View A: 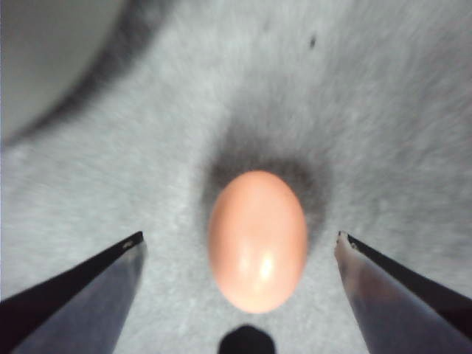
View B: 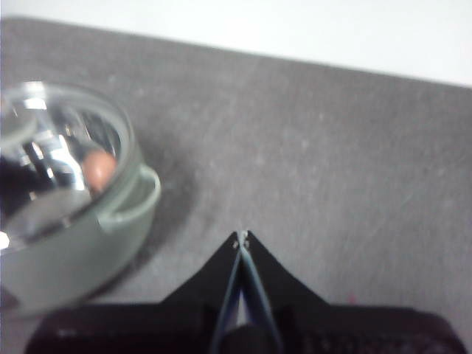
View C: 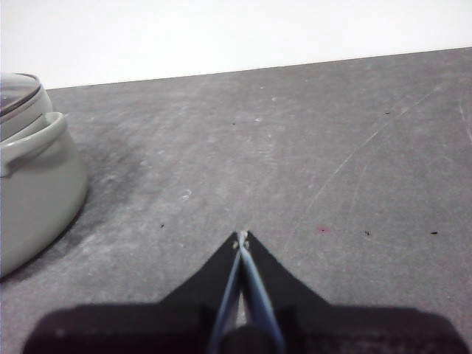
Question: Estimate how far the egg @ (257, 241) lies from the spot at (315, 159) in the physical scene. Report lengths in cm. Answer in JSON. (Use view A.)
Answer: {"answer_cm": 5.7}

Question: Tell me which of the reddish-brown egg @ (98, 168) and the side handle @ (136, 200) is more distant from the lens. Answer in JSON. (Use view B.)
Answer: {"answer": "reddish-brown egg"}

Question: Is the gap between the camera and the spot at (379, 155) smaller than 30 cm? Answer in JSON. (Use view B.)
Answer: {"answer": false}

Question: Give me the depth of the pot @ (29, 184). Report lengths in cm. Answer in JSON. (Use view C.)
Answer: {"answer_cm": 28.7}

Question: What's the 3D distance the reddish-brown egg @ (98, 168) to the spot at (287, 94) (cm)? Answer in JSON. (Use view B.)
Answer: {"answer_cm": 38.9}

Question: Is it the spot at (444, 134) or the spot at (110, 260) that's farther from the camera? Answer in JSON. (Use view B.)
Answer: {"answer": "spot at (444, 134)"}

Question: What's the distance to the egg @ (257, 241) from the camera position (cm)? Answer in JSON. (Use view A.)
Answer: {"answer_cm": 13.0}

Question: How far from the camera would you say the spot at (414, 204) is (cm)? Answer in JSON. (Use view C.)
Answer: {"answer_cm": 30.9}

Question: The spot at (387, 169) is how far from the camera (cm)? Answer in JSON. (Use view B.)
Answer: {"answer_cm": 51.4}

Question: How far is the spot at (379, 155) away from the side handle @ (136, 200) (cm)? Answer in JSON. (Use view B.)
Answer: {"answer_cm": 38.9}

